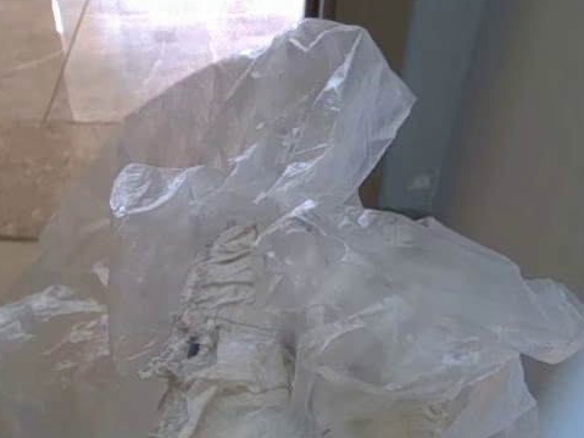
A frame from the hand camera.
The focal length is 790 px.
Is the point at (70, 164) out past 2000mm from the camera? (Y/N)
N.

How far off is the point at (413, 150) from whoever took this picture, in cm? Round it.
90

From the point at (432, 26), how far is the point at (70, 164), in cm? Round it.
57

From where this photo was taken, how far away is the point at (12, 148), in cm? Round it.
113

